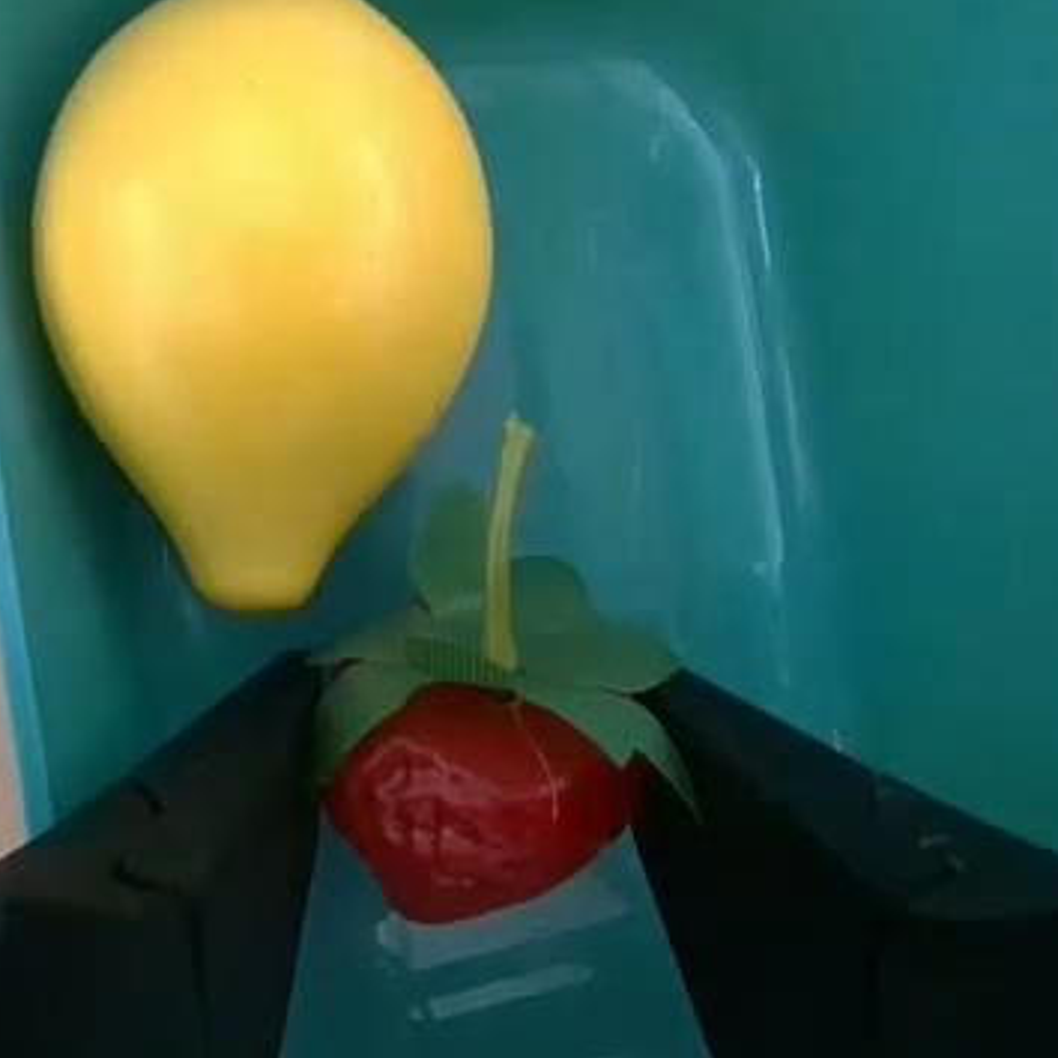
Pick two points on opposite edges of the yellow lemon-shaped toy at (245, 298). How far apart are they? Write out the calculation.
Physical span ~ 4.1 cm
Edges: (43, 298), (485, 298)
Span in the image = 485 - 43 = 442 px
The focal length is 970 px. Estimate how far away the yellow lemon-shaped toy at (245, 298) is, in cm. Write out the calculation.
Distance from the camera = focal length * physical span / span in the image = 970 * 4.1 / 442 = 9.0 cm
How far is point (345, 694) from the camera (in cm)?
9.4
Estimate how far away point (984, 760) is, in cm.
10.9
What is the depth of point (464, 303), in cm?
9.3
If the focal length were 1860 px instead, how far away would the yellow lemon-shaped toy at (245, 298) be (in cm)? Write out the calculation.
Distance from the camera = focal length * physical span / span in the image = 1860 * 4.1 / 442 = 17.3 cm
